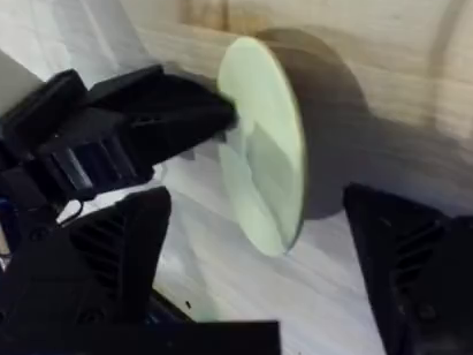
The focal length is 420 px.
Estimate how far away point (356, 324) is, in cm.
26.3
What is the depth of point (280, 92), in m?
0.19
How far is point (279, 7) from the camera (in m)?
0.21
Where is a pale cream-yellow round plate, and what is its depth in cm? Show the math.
Location: (262, 153)
Edges: (261, 41), (264, 252)
Apparent span = √((264 − 261)² + (252 − 41)²) = 211 px
True span ≈ 11.1 cm
Distance = focal length × true span ÷ apparent span = 420 × 11.1 ÷ 211 = 22.1 cm
